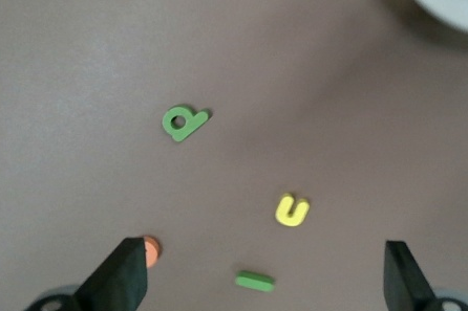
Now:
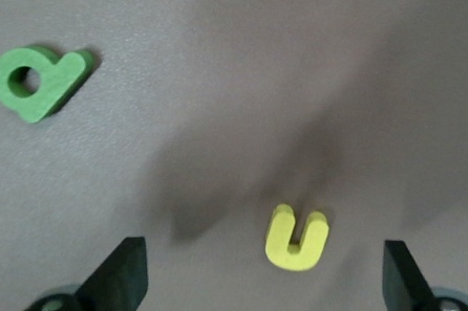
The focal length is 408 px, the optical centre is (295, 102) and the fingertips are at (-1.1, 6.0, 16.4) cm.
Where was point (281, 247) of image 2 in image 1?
[284, 213]
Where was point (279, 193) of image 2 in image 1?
[286, 187]
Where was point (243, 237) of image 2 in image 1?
[265, 207]
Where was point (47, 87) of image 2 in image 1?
[188, 125]
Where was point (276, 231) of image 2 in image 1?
[282, 205]
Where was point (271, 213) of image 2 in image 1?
[281, 196]
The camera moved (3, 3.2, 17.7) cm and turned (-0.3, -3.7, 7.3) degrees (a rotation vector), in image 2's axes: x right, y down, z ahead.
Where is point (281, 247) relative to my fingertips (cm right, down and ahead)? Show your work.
Match in image 1: (284, 213)
Lens distortion: small
Corrected for the turn = (284, 213) rotated by (0.3, 3.7, -7.3) degrees = (324, 210)
Shift in x = 324 - 281 = 43 px
Pixels from centre = 324 - 295 = 29 px
Depth = (focal length * move right - pixels from centre * move ahead) / shift = (408 * 3 - 29 * 17.7) / 43 = (1224 - 513.3) / 43 = 710.7 / 43 = 16.5 cm
Right of the camera = (x - centre x) * depth / focal length = (281 - 295) * 16.5 / 408 = -0.6 cm
Down from the camera = (y - centre y) * depth / focal length = (247 - 102) * 16.5 / 408 = 5.9 cm
Offset = (right, down, depth) - fingertips = (-0.6, 5.9, 16.5) - (-1.1, 6.0, 16.4) = (0.5, -0.1, 0.1) cm
Would the fingertips close on that exact spot? yes
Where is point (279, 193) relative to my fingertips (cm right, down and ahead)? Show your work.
Match in image 1: (286, 187)
Lens distortion: small
Corrected for the turn = (286, 187) rotated by (0.3, 3.7, -7.3) degrees = (323, 184)
Shift in x = 323 - 279 = 44 px
Pixels from centre = 323 - 295 = 28 px
Depth = (focal length * move right - pixels from centre * move ahead) / shift = (408 * 3 - 28 * 17.7) / 44 = (1224 - 495.6) / 44 = 728.4 / 44 = 16.6 cm
Right of the camera = (x - centre x) * depth / focal length = (279 - 295) * 16.6 / 408 = -0.7 cm
Down from the camera = (y - centre y) * depth / focal length = (193 - 102) * 16.6 / 408 = 3.7 cm
Offset = (right, down, depth) - fingertips = (-0.7, 3.7, 16.6) - (-1.1, 6.0, 16.4) = (0.4, -2.3, 0.2) cm
Would the fingertips close on that exact spot? no
